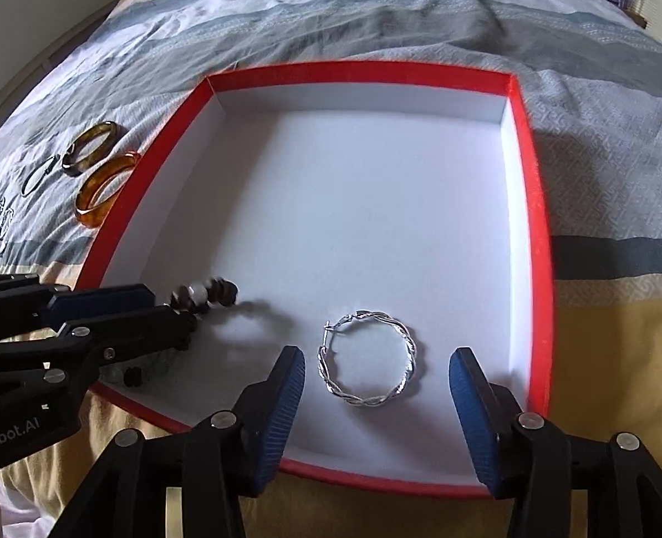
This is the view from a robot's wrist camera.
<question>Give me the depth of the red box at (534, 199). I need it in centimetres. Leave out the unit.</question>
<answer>11.8</answer>
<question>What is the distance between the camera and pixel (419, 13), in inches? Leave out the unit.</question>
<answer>12.1</answer>
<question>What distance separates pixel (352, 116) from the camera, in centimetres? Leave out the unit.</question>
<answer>21.0</answer>
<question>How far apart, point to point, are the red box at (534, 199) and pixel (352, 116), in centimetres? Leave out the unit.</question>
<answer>13.5</answer>
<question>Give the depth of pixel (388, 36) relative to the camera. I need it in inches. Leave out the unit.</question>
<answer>10.7</answer>
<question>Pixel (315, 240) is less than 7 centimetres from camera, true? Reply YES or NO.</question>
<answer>NO</answer>
